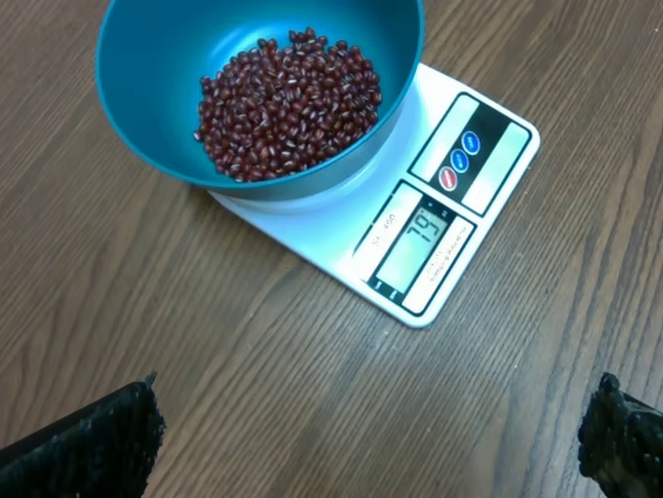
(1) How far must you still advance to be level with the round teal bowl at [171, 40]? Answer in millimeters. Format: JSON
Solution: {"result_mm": 224}
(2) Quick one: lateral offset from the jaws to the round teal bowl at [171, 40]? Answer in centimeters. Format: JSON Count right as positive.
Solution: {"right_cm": -12.5}
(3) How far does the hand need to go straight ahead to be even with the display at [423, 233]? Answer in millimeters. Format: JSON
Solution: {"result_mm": 182}
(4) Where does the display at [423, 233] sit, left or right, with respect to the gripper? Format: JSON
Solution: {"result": "right"}
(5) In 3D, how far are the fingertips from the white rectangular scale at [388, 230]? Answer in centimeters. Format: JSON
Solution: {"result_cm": 18.7}
